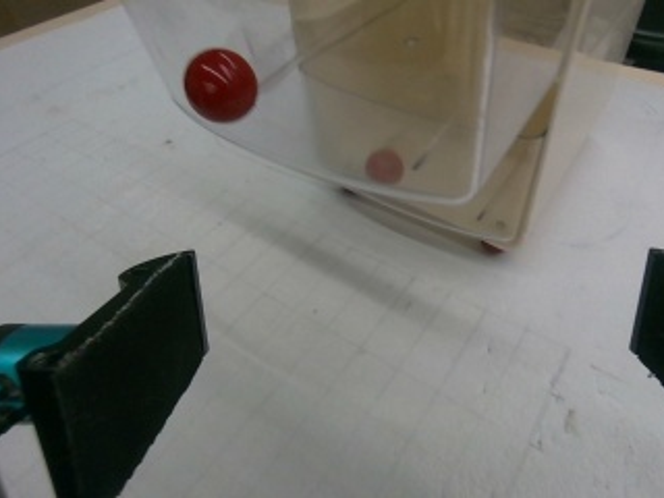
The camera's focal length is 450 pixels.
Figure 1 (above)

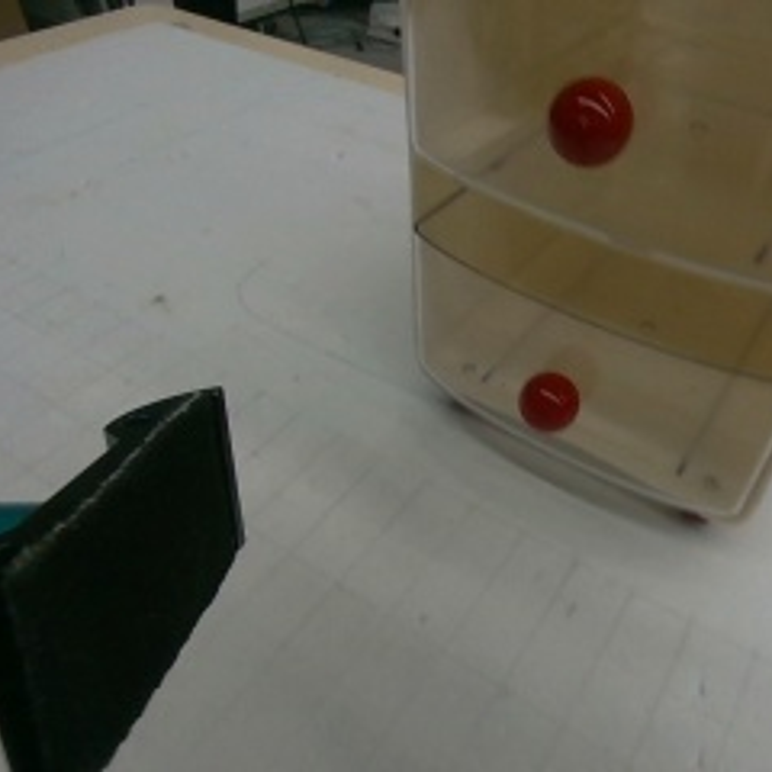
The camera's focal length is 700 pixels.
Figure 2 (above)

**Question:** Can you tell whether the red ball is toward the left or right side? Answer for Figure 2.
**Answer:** right

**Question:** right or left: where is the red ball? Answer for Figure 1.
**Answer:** left

